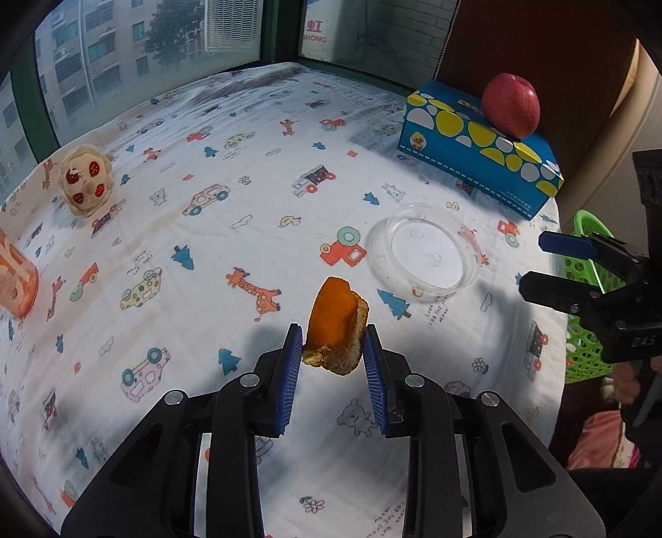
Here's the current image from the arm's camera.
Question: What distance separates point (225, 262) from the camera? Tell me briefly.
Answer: The z-distance from the camera to point (225, 262) is 19.6 centimeters.

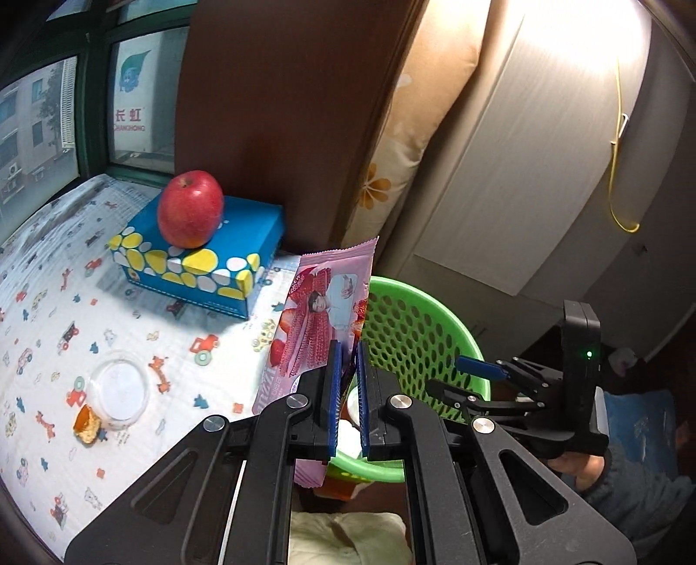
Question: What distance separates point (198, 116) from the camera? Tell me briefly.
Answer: The z-distance from the camera to point (198, 116) is 29.5 centimeters.

